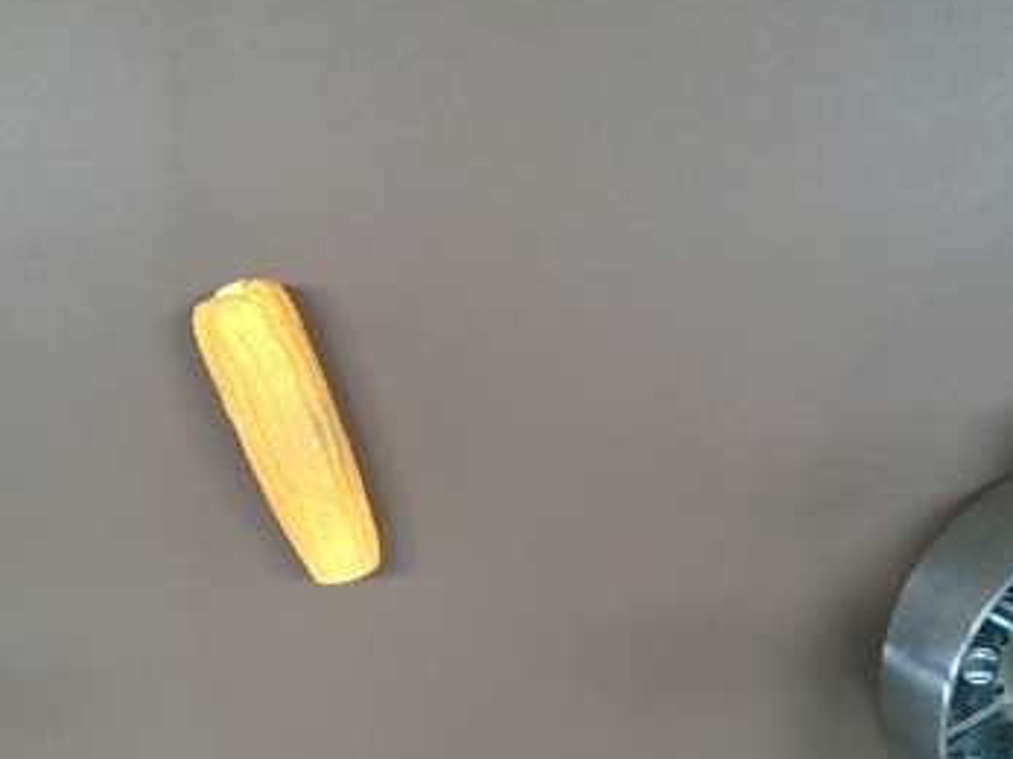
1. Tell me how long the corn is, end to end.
15.3 centimetres
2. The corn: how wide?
4.8 centimetres
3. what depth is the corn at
52.7 centimetres
